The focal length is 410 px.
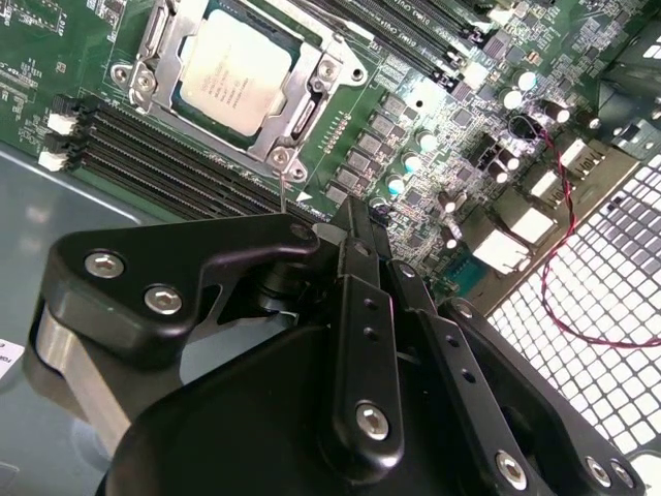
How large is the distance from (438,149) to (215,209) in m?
0.120

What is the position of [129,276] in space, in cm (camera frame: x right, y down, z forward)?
(-3.5, 0.5, 7.2)

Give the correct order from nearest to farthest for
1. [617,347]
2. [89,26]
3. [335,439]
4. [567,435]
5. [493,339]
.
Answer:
[335,439]
[567,435]
[493,339]
[617,347]
[89,26]

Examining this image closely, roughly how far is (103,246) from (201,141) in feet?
0.456

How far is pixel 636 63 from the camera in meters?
0.170

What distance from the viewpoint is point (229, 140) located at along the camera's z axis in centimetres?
20.0

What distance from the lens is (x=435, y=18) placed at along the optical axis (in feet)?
0.563

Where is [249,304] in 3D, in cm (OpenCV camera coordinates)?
(-2.1, 1.5, 10.7)

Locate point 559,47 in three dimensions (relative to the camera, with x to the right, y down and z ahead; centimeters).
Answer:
(10.2, -8.8, 17.9)

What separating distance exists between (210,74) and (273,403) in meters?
0.158

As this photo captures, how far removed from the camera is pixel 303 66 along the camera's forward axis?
178mm

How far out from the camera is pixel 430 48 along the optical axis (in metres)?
0.177

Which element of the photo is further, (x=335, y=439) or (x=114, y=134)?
(x=114, y=134)

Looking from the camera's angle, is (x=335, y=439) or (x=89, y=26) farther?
(x=89, y=26)

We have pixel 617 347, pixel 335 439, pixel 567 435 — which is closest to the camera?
pixel 335 439

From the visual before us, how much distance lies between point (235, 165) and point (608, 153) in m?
0.177

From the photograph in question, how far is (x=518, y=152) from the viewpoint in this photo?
200 millimetres

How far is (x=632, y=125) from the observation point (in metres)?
0.172

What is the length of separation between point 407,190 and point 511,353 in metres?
0.122

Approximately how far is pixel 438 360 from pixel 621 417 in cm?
9.2

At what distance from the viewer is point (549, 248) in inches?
7.50

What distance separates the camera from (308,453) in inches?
2.41
